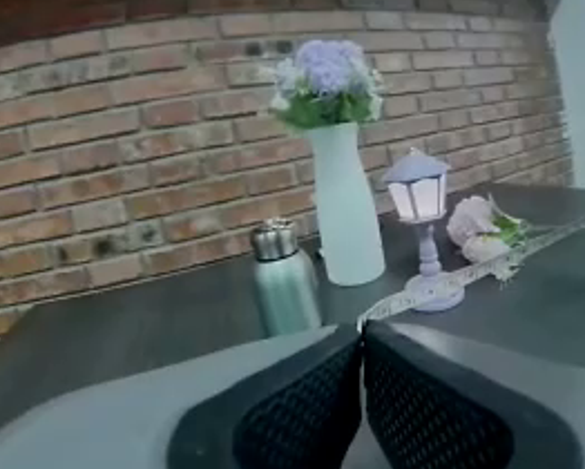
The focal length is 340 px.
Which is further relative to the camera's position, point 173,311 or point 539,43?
point 539,43

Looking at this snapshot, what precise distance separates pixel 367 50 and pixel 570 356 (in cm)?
73.7

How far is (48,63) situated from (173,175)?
1.127 feet

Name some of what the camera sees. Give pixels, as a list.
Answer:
- tape [396, 300]

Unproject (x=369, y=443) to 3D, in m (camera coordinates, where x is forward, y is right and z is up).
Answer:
(0.235, 0.051, -0.156)

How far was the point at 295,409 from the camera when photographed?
0.08 m

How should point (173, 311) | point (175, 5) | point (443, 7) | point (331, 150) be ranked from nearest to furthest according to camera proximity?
point (331, 150) < point (173, 311) < point (175, 5) < point (443, 7)

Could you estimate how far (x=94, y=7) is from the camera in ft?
1.80

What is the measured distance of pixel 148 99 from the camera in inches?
24.52

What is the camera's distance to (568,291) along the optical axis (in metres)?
0.31

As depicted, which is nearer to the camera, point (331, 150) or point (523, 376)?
point (523, 376)

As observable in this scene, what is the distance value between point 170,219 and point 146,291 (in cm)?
14.7

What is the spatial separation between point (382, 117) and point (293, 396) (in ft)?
2.55

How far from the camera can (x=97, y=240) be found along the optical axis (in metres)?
0.65

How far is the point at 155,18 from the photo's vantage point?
1.924ft

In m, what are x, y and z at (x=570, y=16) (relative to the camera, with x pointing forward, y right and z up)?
(0.759, 0.955, 0.715)

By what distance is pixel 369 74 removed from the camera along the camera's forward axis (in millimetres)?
384

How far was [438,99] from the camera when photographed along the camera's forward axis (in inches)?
30.97
